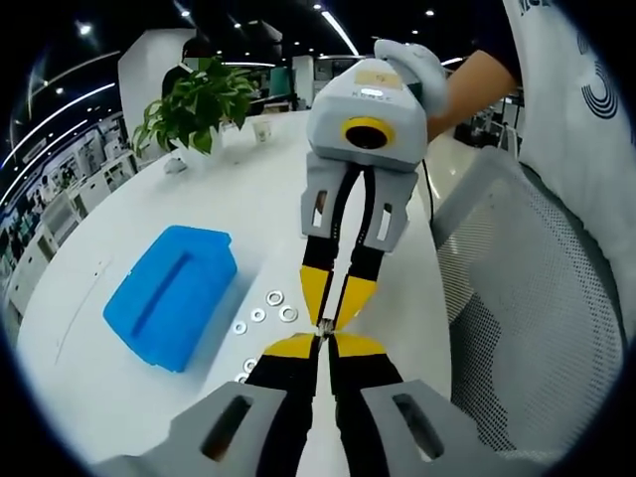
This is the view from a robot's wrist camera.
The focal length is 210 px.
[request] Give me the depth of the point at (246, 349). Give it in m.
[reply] 0.173
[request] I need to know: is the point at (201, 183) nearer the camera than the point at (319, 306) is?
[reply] no
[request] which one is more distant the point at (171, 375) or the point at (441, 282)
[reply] point at (441, 282)
